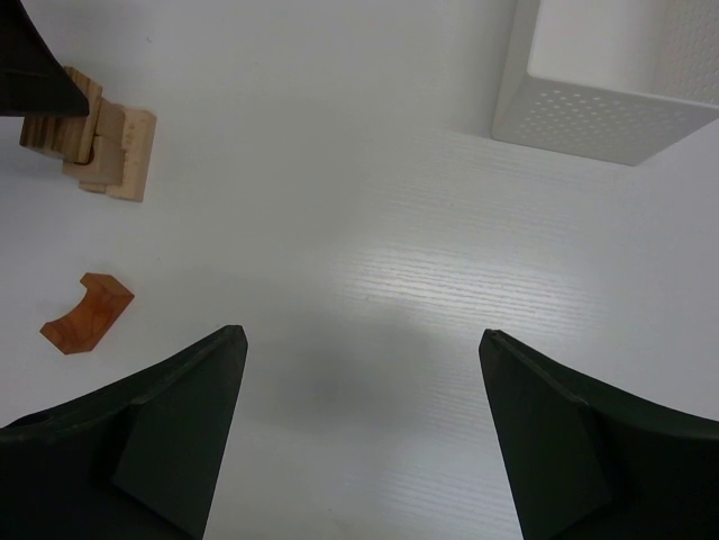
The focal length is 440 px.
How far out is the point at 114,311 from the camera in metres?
0.355

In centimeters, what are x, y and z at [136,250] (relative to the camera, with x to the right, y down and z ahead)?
(-19.4, -2.1, 36.9)

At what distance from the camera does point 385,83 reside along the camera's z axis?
0.365 m

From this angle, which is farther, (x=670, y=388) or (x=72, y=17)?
(x=72, y=17)

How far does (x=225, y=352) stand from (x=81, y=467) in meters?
0.064

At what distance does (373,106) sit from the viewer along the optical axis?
364mm

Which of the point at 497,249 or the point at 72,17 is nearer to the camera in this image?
the point at 497,249

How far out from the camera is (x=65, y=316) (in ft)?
1.155

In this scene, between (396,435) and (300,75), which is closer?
(396,435)

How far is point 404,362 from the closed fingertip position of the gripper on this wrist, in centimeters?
20.8

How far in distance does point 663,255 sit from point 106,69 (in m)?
0.490

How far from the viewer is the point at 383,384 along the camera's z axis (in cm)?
34.9

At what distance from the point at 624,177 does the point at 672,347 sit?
137mm

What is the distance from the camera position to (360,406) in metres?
0.349

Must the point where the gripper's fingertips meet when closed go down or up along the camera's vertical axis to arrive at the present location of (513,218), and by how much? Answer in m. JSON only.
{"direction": "up", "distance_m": 0.066}

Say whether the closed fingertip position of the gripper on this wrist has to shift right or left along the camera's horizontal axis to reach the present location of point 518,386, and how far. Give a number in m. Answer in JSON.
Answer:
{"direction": "right", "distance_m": 0.041}

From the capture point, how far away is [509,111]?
30.6 cm

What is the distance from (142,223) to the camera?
37.0 centimetres

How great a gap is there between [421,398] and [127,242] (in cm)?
27.6

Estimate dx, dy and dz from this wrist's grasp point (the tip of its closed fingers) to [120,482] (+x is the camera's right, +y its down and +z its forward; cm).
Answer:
(-3.9, 1.3, -7.5)

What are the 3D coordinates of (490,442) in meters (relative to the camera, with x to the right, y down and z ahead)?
(0.095, 0.130, 0.341)

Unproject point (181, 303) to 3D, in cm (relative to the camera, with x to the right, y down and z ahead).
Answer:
(-15.4, 2.3, 36.3)

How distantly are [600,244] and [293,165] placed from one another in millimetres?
254

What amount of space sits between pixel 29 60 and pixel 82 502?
0.302 m

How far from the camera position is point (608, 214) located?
34.7cm
